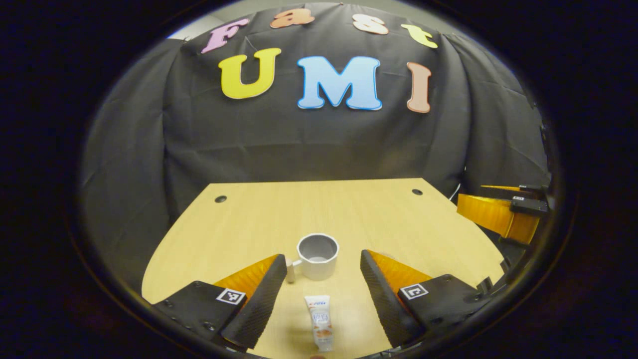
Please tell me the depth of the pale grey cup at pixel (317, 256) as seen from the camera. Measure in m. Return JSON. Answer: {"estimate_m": 0.306}
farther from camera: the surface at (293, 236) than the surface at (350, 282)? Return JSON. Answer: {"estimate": true}
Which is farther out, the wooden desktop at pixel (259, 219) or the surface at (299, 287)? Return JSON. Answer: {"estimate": "wooden desktop at pixel (259, 219)"}
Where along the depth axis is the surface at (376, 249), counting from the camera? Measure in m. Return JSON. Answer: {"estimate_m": 0.324}
